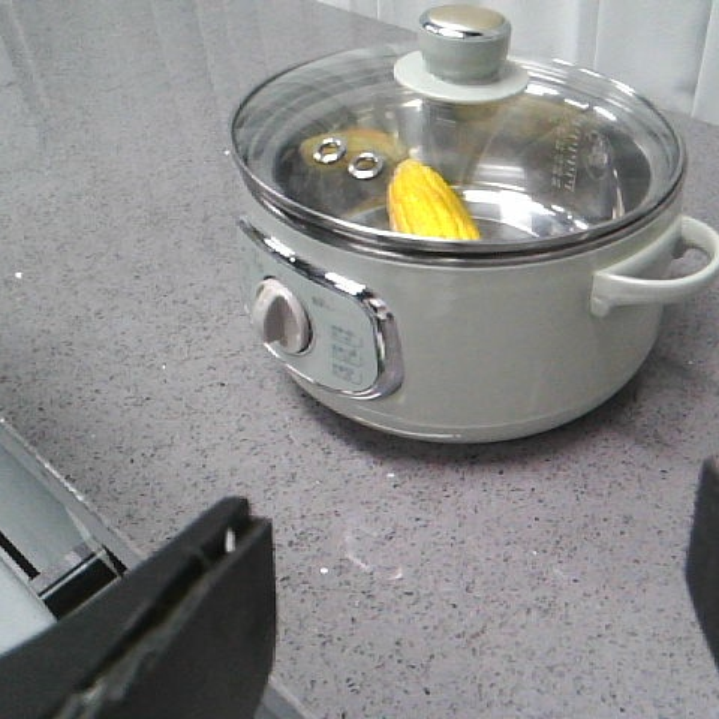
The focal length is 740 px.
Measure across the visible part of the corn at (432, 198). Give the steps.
Actual size ≈ 4.8 cm
Edge pixels: (387, 194), (462, 202)
Size in the image = √((462 - 387)² + (202 - 194)²) = 75 px
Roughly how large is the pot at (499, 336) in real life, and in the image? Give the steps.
Actual size ≈ 24.4 cm
Edge pixels: (252, 319), (679, 139)
Size in the image = √((679 - 252)² + (319 - 139)²) = 463 px
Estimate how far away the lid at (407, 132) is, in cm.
40.4
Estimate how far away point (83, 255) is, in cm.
55.0
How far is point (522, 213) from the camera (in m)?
0.496
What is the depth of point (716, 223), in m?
0.598
